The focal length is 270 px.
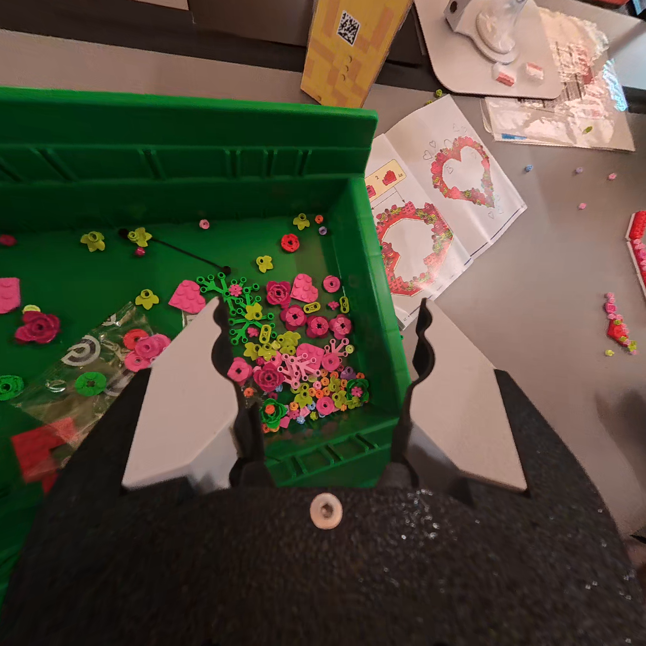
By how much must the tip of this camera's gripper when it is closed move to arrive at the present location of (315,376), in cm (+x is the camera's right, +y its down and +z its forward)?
(-0.6, 6.1, 8.0)

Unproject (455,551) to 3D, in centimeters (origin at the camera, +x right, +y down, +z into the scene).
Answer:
(2.2, 3.8, 4.5)

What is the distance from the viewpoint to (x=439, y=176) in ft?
0.98

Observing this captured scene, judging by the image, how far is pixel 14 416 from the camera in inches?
6.99

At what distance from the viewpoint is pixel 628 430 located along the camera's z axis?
13.70 inches

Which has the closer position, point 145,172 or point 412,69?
point 145,172

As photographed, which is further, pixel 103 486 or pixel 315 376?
pixel 315 376

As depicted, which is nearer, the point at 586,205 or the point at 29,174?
the point at 29,174

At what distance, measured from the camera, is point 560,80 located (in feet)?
1.29

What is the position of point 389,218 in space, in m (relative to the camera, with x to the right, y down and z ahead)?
(0.069, -0.108, 0.281)

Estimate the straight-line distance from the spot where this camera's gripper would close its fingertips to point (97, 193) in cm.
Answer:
16.0

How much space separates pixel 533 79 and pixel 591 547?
0.55 meters

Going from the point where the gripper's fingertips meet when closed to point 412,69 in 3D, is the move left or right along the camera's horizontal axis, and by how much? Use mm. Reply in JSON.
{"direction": "right", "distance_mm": 105}

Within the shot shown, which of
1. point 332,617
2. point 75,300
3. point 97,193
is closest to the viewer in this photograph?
point 332,617

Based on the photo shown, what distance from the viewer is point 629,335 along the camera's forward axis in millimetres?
372

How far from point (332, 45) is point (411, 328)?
0.26 m

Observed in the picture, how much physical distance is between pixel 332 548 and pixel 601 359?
0.47 meters

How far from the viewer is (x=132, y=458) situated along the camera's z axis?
0.06 m

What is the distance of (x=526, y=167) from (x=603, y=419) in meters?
0.33

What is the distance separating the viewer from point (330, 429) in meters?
0.21

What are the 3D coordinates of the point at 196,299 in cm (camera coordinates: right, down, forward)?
(-9.9, -1.8, 21.3)

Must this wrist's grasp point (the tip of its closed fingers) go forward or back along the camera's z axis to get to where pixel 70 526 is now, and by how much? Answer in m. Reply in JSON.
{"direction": "back", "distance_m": 0.102}

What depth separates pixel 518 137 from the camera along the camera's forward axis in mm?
356

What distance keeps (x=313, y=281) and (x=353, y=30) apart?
195 mm

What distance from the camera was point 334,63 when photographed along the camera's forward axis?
9.26 inches

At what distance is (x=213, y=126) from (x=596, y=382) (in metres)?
0.48

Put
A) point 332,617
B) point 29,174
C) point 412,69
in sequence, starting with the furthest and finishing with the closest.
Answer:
point 412,69 > point 29,174 > point 332,617
